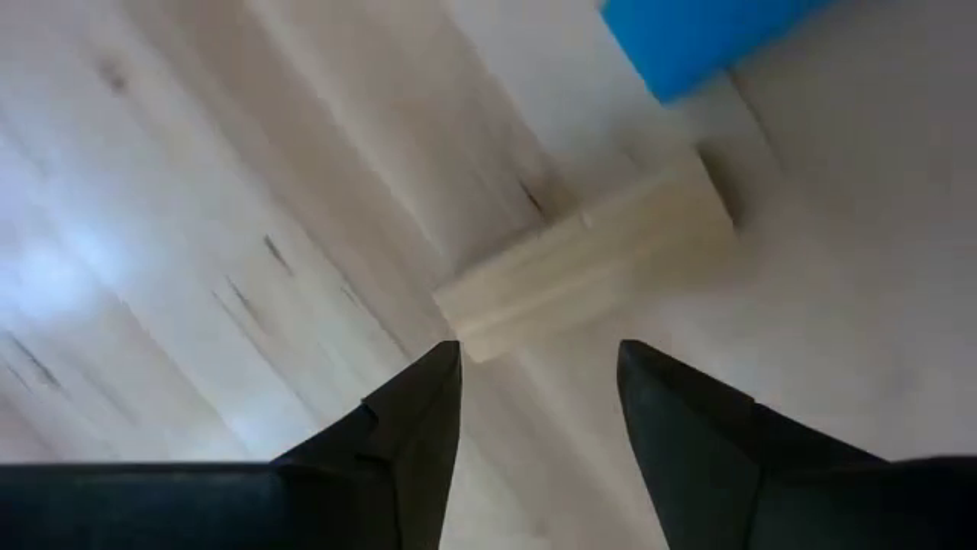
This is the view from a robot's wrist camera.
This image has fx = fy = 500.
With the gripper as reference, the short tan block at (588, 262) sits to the right.
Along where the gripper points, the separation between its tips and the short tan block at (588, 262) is 1.6 cm.
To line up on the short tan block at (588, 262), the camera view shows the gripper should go up.
